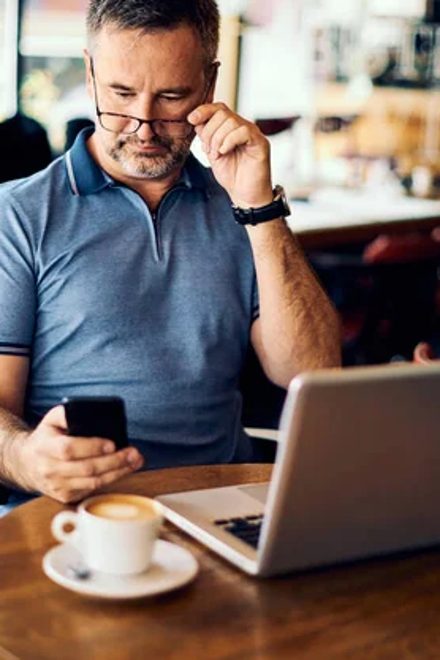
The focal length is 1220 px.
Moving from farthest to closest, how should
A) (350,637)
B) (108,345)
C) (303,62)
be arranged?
1. (303,62)
2. (108,345)
3. (350,637)

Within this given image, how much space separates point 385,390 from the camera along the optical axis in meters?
1.24

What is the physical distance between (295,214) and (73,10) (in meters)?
2.35

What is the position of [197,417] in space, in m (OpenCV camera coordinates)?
(-0.04, 0.14, 1.97)

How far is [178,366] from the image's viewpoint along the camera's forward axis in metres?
1.96

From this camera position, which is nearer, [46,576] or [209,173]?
[46,576]

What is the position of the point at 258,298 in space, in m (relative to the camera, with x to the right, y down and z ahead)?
(0.07, -0.05, 2.10)

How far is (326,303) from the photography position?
2.11 m

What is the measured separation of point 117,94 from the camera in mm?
1959

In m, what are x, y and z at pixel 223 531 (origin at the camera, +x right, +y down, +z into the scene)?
(0.00, 0.24, 1.45)

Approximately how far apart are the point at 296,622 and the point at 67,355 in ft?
2.58

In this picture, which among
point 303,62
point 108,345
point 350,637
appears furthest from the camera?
point 303,62

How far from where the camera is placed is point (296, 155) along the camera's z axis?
6.30 m

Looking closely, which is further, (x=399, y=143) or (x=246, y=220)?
(x=399, y=143)

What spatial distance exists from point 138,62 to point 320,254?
309cm

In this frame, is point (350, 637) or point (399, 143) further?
point (399, 143)

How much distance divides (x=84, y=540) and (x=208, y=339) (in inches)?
29.4

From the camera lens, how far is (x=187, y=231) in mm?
2063

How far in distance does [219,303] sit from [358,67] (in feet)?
24.4

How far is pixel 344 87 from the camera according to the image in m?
9.29

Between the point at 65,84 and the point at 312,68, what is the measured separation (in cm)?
269

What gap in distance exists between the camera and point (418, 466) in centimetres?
133

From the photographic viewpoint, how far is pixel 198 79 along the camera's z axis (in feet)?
6.59
